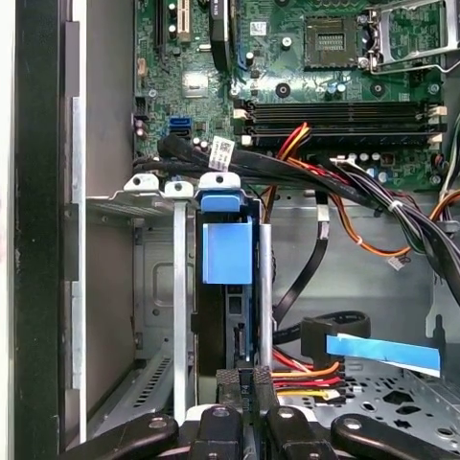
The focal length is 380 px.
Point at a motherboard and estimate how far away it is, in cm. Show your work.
Pixel: (241, 71)
Opposite edges: (135, 93), (441, 95)
Apparent size = √((441 - 135)² + (95 - 93)²) = 306 px
Actual size ≈ 24.4 cm
Depth = focal length · actual size / apparent size = 380 · 24.4 / 306 = 30.3 cm
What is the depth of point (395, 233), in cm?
31.3
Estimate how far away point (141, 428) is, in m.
0.101
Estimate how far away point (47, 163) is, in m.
0.151
